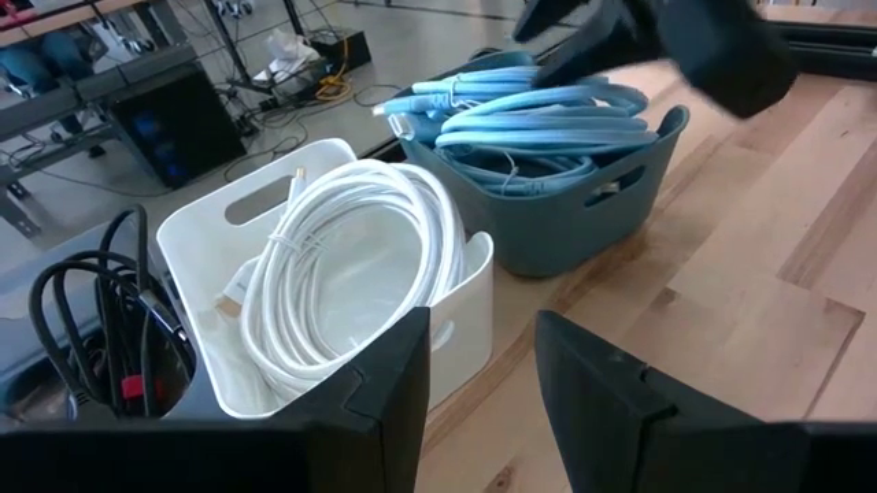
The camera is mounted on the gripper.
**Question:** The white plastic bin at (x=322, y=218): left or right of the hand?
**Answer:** Should be left.

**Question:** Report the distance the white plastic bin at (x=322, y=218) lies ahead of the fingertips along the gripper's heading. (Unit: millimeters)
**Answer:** Approx. 187 millimetres.

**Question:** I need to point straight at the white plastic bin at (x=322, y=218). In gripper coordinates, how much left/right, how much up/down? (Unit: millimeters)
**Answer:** Move 90 millimetres left and 25 millimetres down.

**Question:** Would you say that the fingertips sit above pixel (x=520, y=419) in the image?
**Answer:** Yes.

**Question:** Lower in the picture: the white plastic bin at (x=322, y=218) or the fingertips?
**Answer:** In the picture, the fingertips appear lower than the white plastic bin at (x=322, y=218).

